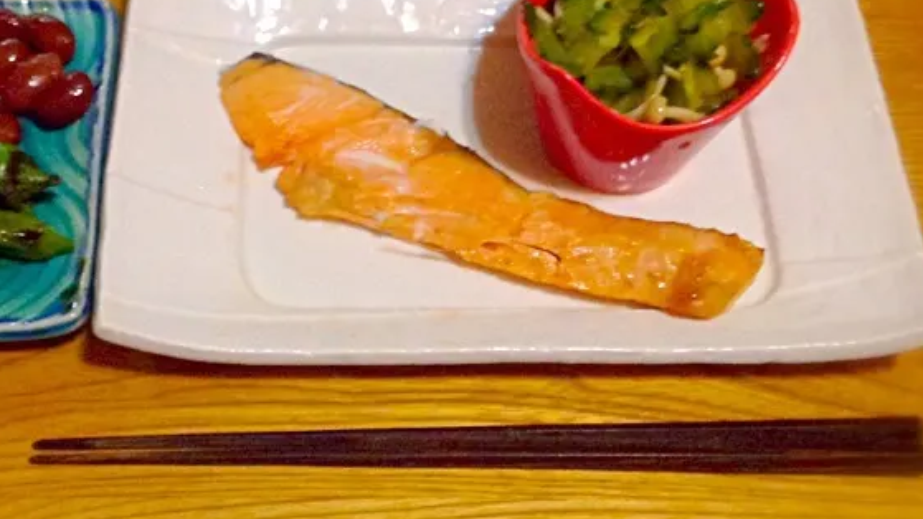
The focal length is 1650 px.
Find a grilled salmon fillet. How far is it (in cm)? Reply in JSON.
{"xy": [468, 199], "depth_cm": 43.7}
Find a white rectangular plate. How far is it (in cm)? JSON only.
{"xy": [478, 95], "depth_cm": 46.9}
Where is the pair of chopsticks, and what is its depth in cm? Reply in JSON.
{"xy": [527, 450], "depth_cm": 40.2}
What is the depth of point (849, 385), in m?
0.417
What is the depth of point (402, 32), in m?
0.477
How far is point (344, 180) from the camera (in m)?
0.439
